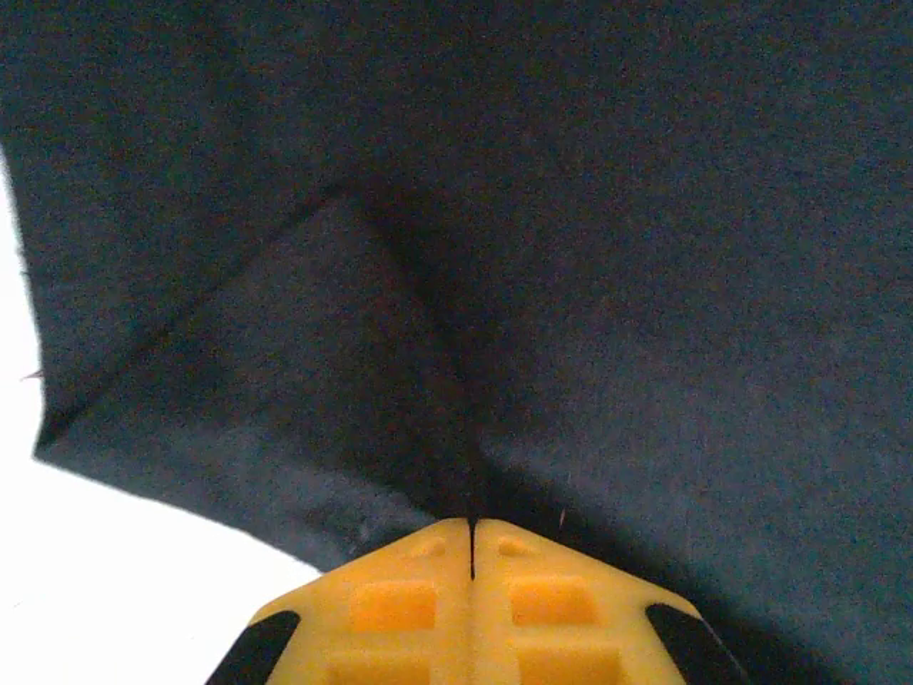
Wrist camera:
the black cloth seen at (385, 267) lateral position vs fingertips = 1.6 centimetres to the left
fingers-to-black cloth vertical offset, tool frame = 3.9 centimetres up
